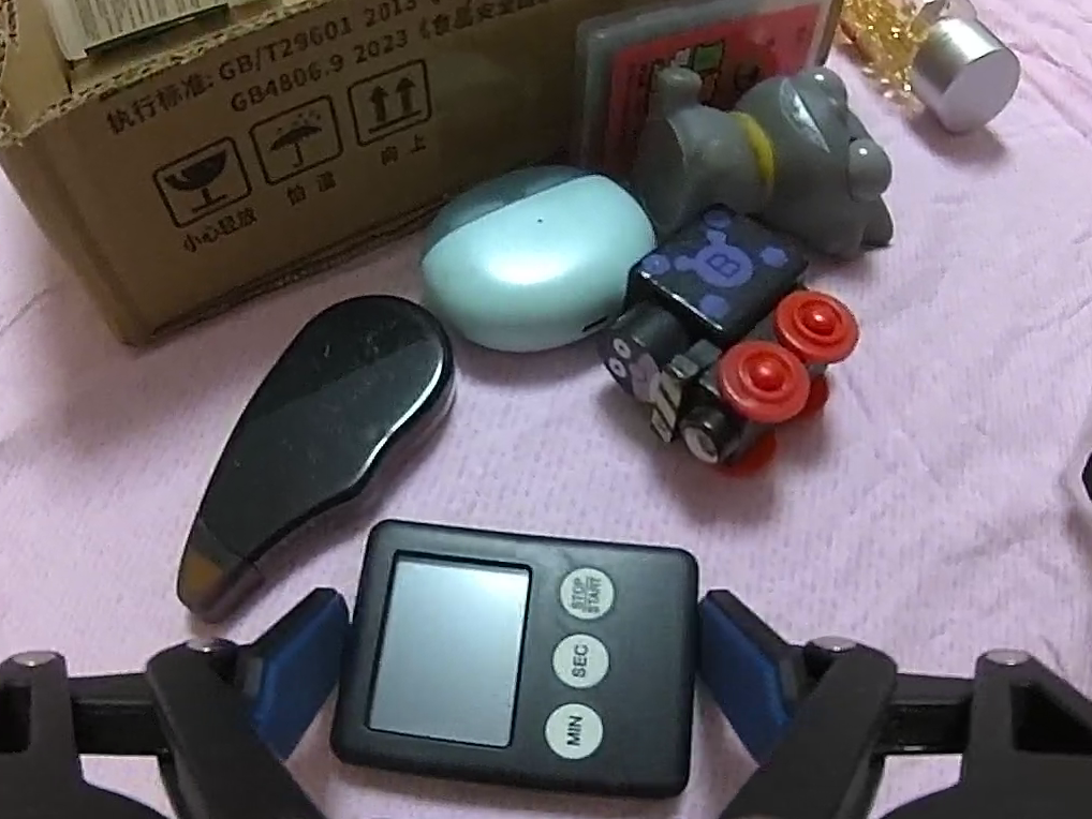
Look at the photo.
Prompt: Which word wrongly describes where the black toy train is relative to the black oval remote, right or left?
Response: left

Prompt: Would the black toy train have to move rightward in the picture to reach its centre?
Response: no

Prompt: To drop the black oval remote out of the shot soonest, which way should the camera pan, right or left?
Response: right

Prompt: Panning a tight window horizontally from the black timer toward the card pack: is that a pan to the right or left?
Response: right

